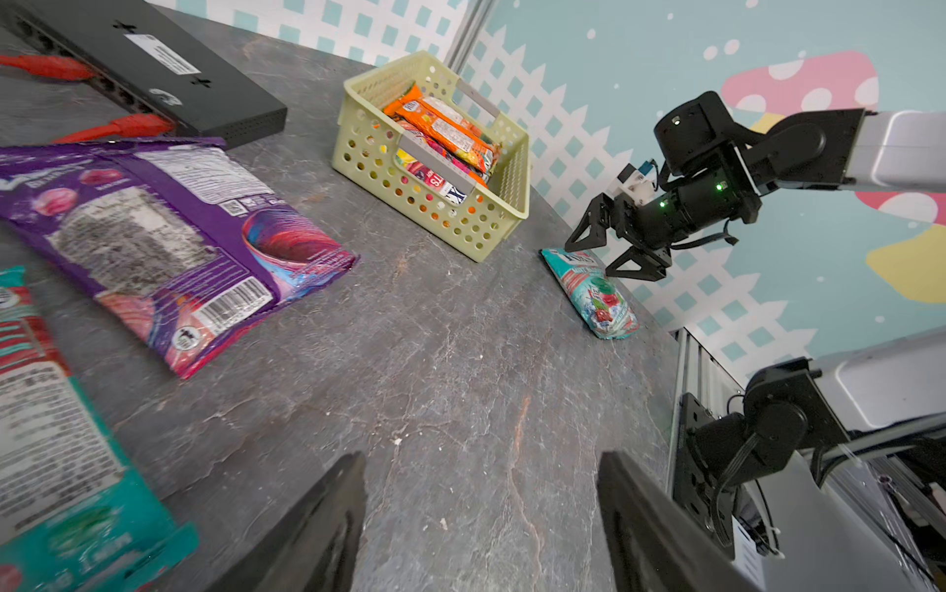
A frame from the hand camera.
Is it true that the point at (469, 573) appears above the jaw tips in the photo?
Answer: Nope.
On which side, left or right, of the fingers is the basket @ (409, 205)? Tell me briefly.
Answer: The basket @ (409, 205) lies to the gripper's left.
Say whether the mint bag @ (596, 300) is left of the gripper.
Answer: Nope.
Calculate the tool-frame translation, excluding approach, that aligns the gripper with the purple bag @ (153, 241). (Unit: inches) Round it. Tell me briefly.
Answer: It's 7 inches left and 1 inch up.
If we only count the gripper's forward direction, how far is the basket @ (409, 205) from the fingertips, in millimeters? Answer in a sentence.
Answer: The gripper's remaining advance to be level with the basket @ (409, 205) is 297 millimeters.
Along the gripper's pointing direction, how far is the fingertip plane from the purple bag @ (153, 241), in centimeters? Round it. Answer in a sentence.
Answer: The remaining forward travel before the fingers are even with the purple bag @ (153, 241) is 11 centimeters.
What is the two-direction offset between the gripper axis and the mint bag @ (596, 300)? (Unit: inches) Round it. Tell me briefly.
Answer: Move 6 inches right and 5 inches down.
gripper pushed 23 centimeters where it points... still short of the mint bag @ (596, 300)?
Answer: Yep.
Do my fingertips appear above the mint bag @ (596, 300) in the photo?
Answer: Nope.
